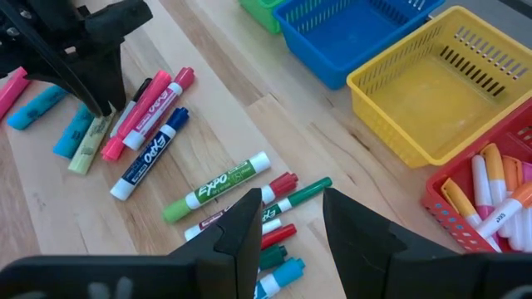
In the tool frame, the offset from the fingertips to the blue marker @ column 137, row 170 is 5.9 inches to the left, 2.6 inches down and 6.5 inches forward.
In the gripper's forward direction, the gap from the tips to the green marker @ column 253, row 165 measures 6.2 inches.
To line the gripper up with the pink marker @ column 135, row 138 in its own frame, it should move 6.2 inches to the left and 1.5 inches down.
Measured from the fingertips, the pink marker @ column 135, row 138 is 9.9 inches away.
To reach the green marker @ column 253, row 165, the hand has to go left.
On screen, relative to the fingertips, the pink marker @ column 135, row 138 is higher.
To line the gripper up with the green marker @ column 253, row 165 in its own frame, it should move 1.0 inches to the left and 2.2 inches down.
